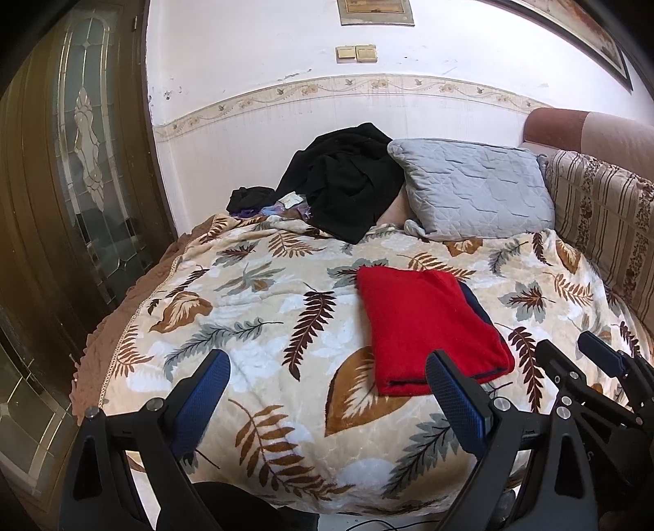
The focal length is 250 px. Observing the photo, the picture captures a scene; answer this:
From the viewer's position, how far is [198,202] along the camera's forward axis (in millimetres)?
1179

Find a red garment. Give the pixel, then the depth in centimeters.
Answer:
[425, 327], 32.2 centimeters

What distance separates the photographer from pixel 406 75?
0.754 meters

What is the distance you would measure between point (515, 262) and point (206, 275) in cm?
81.4

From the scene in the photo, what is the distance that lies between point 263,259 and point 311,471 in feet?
1.690

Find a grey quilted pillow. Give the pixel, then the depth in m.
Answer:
[470, 191], 0.625 m

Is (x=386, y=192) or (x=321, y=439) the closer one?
(x=321, y=439)

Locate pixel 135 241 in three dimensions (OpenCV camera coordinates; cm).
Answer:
(-88.6, -18.8, 91.2)

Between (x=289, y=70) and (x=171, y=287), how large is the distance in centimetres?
98.9

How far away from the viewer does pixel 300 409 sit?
0.286m

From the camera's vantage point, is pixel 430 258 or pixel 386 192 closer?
pixel 430 258

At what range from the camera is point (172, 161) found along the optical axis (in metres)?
1.048

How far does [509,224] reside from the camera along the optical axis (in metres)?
0.599

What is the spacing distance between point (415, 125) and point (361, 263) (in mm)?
746

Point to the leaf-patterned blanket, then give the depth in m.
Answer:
(262, 318), 0.442 m

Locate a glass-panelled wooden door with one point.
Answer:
(81, 163)

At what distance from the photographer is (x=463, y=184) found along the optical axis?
632 mm

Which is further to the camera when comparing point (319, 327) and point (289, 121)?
point (289, 121)

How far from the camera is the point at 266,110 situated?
904 millimetres

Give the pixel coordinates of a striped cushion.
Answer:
(604, 228)

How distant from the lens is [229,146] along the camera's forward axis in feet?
3.294

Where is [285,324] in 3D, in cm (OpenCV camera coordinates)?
(-6.9, 7.4, 42.4)
